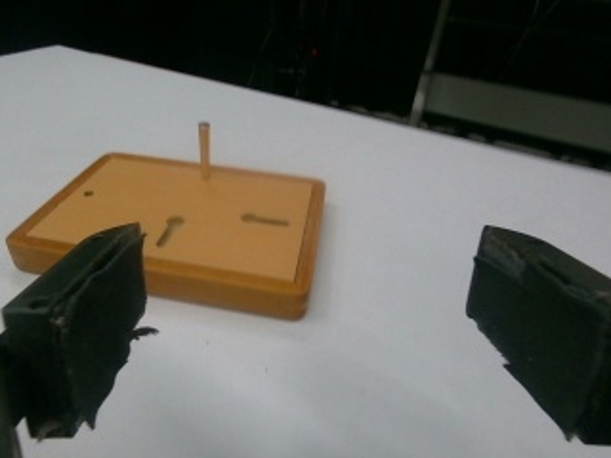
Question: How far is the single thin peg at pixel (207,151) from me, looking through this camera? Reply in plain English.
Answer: The picture puts the single thin peg at pixel (207,151) at a depth of 0.288 meters.

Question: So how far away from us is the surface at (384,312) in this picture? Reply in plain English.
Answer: Along the camera's viewing axis, the surface at (384,312) is 0.233 meters out.

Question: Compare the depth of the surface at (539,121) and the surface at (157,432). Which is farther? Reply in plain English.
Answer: Looking at the surface at (539,121) and the surface at (157,432), the one further back is the surface at (539,121).

